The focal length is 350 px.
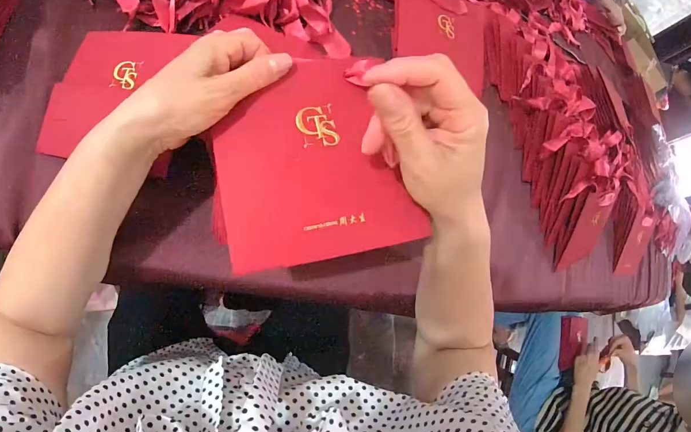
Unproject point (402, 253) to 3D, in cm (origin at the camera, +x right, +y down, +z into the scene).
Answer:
(5.9, 3.7, 35.7)

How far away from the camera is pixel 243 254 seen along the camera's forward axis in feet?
0.691

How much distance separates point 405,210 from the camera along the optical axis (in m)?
0.244

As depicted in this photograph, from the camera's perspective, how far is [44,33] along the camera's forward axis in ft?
0.756

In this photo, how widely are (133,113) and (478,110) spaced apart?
198 millimetres

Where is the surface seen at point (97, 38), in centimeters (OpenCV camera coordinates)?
(-23.3, -18.3, 25.2)

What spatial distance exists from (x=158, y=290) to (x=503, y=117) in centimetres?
57.2

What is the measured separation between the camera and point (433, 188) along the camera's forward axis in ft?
0.677

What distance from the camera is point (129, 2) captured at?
0.256 metres

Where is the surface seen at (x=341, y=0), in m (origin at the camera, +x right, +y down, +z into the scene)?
(0.009, -0.274, 0.393)

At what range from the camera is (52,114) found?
0.730 feet

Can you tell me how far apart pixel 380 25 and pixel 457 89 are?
28.9 centimetres

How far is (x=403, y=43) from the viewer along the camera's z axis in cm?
38.1

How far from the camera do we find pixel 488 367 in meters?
0.319

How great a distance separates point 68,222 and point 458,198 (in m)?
0.248

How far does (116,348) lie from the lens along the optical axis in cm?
43.1
